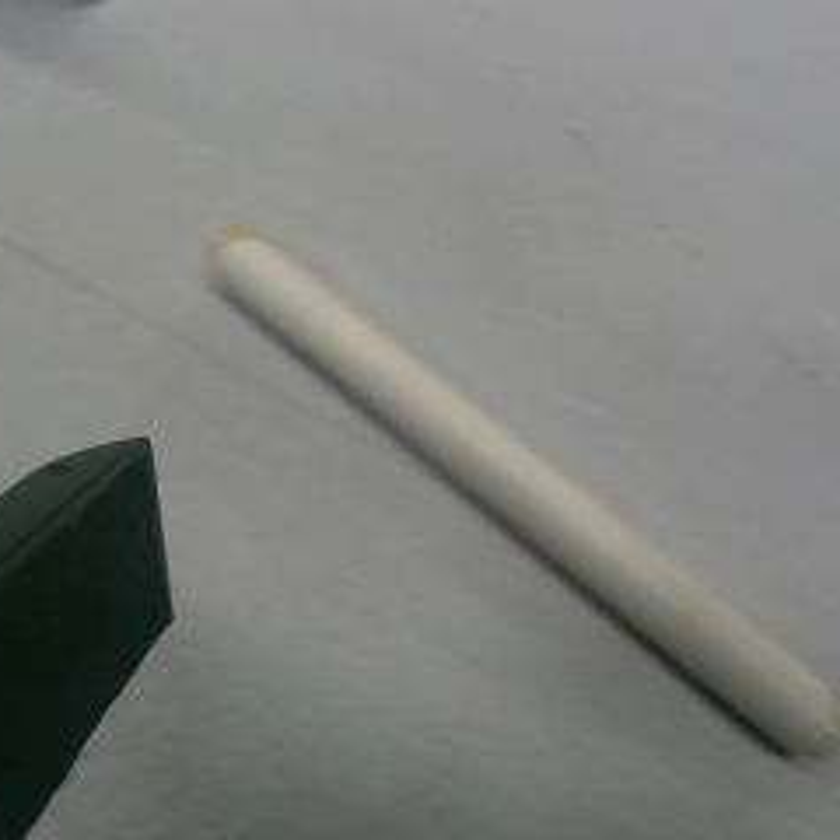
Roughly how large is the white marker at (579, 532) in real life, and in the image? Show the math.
Actual span ≈ 14.6 cm
Edges: (221, 239), (836, 743)
Span in pixels = √((836 − 221)² + (743 − 239)²) = 795 px
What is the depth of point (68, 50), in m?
0.190
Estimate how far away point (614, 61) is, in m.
0.183
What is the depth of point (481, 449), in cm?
14.0
